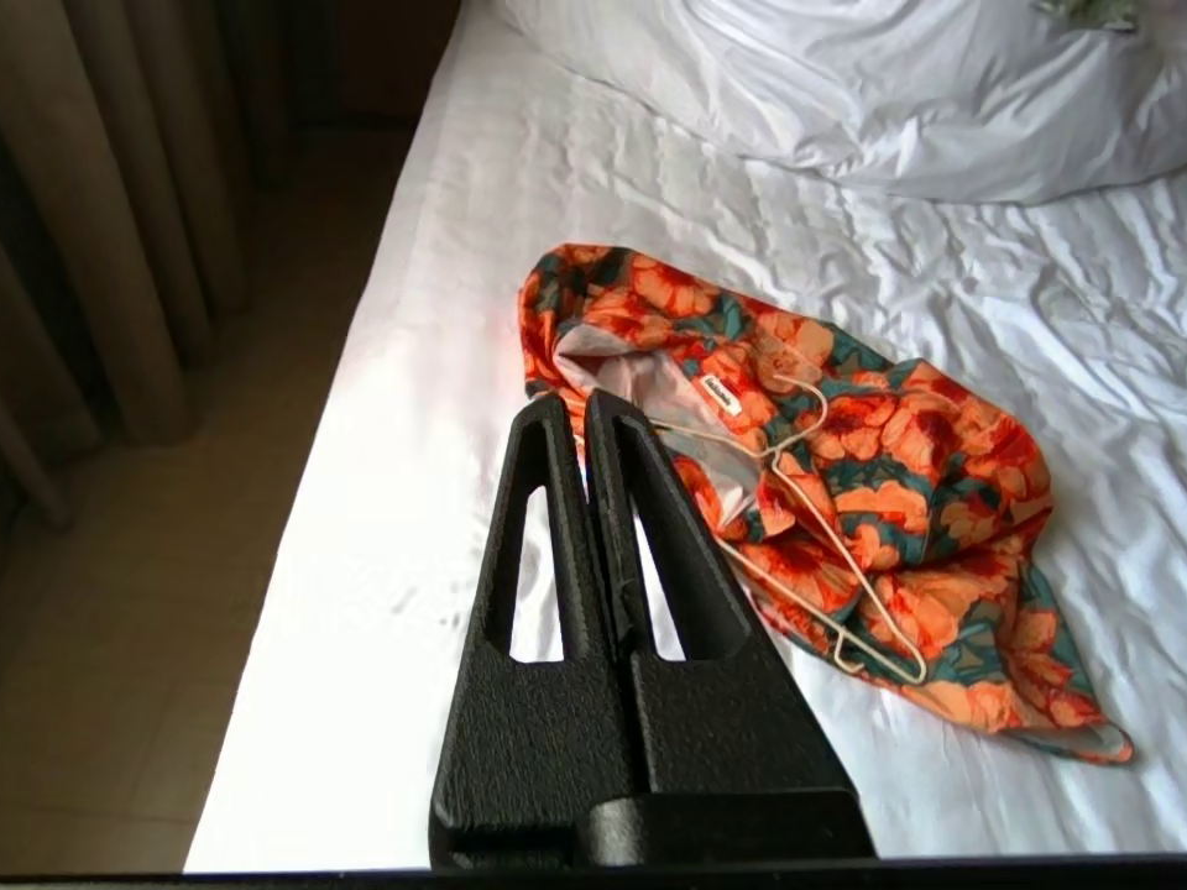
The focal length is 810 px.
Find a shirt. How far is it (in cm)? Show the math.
Pixel: (901, 495)
Endpoints: (520, 292), (1067, 629)
Size in pixels = √((1067 − 520)² + (629 − 292)²) = 642 px
True size ≈ 57.4 cm
Distance = focal length × true size / size in pixels = 810 × 57.4 / 642 = 72.4 cm
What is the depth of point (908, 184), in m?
1.065
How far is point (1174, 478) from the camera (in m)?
0.768
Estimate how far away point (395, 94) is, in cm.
219.7
